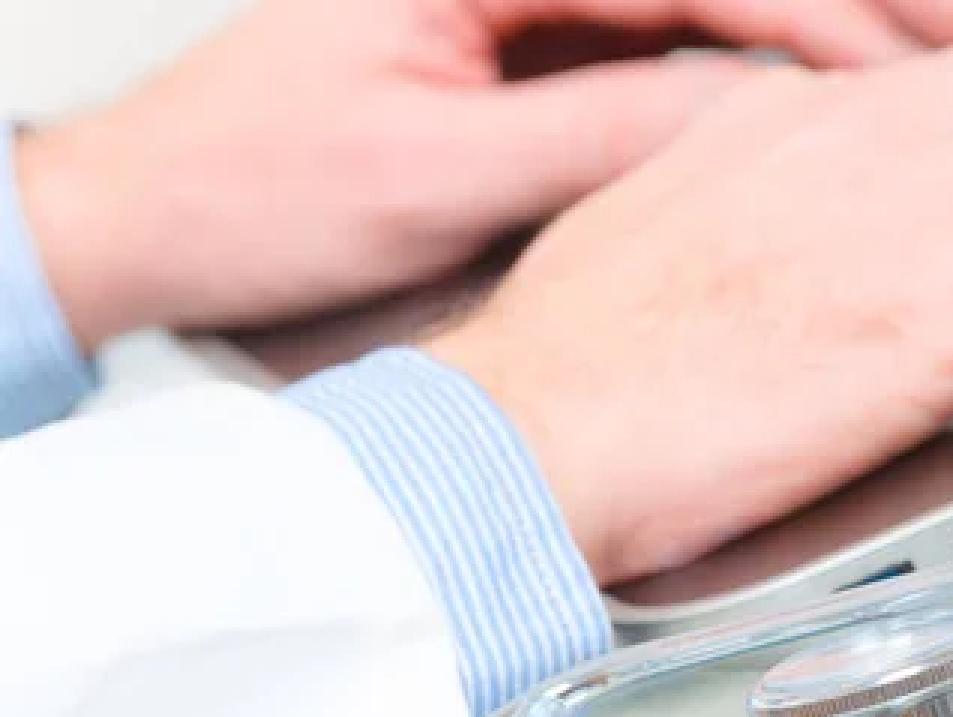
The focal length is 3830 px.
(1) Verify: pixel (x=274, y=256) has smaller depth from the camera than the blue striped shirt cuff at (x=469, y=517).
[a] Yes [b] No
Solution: b
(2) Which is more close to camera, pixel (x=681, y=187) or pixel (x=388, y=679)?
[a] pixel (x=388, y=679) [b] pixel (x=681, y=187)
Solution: a
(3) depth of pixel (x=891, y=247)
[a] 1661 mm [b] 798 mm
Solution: b
